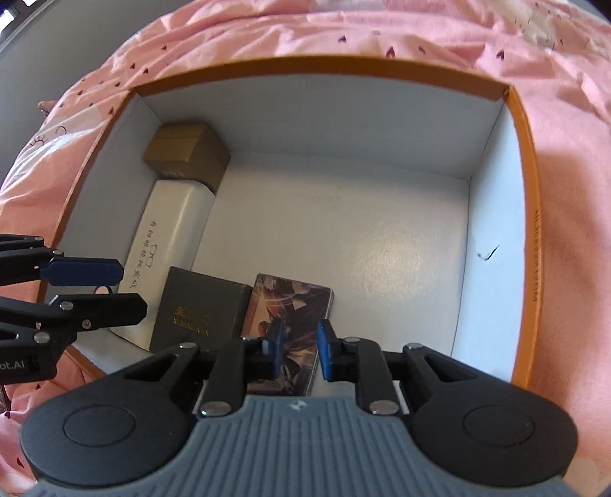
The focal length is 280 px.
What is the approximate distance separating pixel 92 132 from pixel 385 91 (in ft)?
1.229

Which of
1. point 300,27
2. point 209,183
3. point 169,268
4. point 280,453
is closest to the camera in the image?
point 280,453

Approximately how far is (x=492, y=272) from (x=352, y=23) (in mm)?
394

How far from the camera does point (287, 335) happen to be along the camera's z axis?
0.192 meters

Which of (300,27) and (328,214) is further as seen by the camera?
(300,27)

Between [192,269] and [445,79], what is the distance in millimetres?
249

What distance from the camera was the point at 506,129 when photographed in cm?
12.6

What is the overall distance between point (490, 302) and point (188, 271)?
8.31 inches

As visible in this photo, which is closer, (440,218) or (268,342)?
(268,342)

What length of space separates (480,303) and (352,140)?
0.511 ft

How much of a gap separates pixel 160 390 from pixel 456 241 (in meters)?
0.220

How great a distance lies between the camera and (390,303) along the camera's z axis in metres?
0.204

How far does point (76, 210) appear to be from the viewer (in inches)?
6.80

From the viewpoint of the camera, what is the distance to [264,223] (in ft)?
0.811

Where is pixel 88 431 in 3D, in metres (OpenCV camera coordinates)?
(-0.045, 0.037, 0.039)

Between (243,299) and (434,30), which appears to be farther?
(434,30)

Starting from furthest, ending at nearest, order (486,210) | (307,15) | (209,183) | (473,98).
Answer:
(307,15) > (209,183) > (486,210) > (473,98)

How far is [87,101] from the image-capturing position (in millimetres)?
343

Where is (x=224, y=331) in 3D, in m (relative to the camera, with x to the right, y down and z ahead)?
(-0.053, 0.052, 0.193)

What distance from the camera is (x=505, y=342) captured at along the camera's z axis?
105 mm

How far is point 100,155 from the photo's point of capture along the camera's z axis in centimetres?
18.3

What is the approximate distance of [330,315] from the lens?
212mm

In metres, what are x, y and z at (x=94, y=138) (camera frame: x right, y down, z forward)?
(-0.283, -0.164, 0.294)
